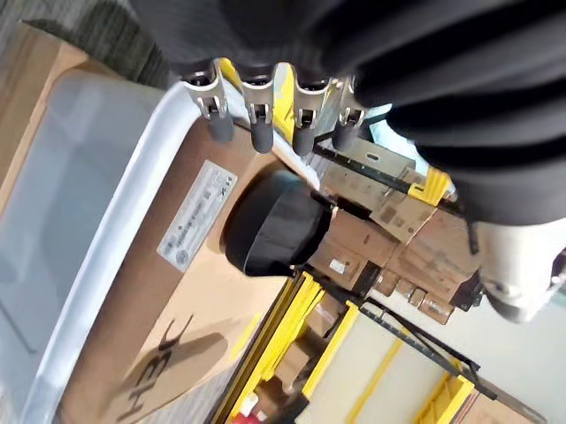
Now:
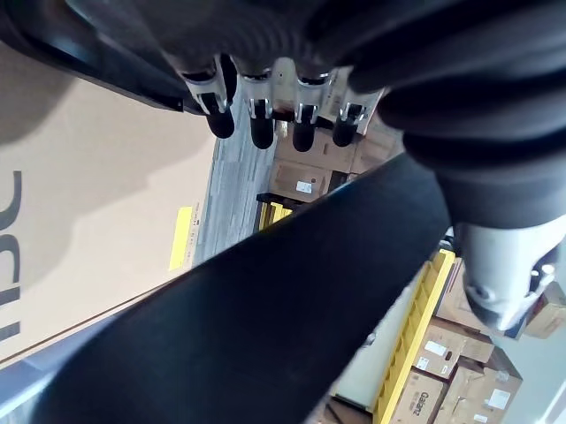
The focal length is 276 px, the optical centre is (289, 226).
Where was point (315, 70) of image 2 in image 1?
on the gripper
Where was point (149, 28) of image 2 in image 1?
on the gripper
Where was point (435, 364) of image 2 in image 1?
out of view
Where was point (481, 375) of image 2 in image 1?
out of view
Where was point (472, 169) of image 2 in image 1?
on the gripper
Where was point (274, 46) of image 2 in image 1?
on the gripper
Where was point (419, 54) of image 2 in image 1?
on the gripper
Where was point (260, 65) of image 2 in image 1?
on the gripper
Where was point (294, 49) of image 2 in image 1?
on the gripper
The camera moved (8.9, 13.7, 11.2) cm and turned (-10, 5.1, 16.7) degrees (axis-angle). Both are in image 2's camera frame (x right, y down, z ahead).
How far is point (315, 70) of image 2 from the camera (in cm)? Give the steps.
Match in image 1: it moves with the camera, so can't triangulate
Estimated depth ≈ 9.1 cm
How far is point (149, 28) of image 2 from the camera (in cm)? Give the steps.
Match in image 1: it moves with the camera, so can't triangulate
Estimated depth ≈ 6.5 cm
